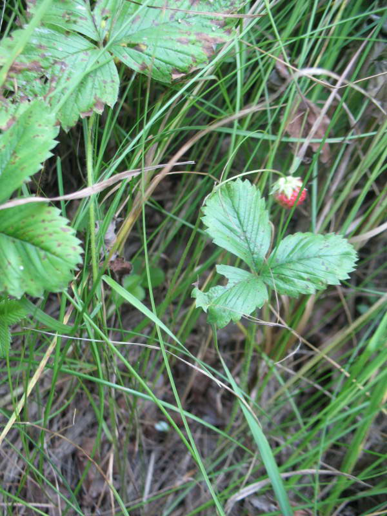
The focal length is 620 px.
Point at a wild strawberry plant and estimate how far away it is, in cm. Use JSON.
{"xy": [264, 266], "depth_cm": 21.4}
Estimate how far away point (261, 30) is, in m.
0.24
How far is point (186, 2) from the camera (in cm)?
21.7
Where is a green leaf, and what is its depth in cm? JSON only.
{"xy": [73, 73], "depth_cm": 20.8}
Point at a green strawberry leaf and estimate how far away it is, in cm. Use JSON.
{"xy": [308, 263], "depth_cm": 21.0}
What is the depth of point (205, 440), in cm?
27.3
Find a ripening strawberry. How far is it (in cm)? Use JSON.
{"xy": [288, 191], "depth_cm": 22.1}
